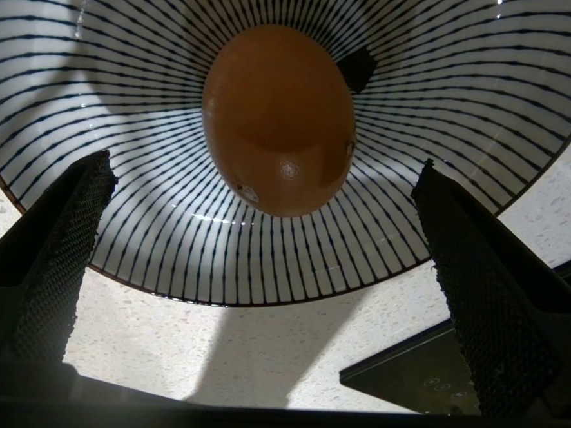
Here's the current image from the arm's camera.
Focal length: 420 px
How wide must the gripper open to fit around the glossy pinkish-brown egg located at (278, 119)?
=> I'd put it at 4.1 cm.
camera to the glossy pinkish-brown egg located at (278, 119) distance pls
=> Around 10.3 cm.
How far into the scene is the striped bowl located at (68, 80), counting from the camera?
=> Roughly 12.6 cm.
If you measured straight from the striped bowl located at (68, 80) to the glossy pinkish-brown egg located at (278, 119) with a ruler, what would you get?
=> 6.7 cm or so.
